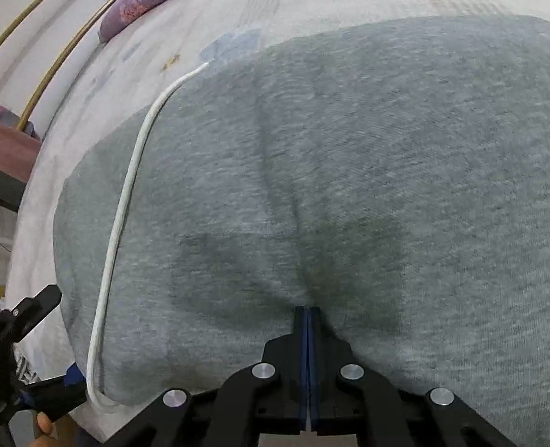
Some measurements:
Question: Am I right that the spot at pixel (x=405, y=181) is closer to the camera than the spot at pixel (x=176, y=350), or not? Yes or no?
Answer: yes

Question: Estimate depth: the spot at pixel (x=159, y=253).
Answer: roughly 14.4 cm

Question: Work out how far the spot at pixel (x=331, y=98) is from the camera's viewpoint.
Answer: roughly 10.9 cm

Question: Check if the spot at pixel (x=539, y=322) is closer to camera than the spot at pixel (x=338, y=68). Yes or no?
Answer: yes

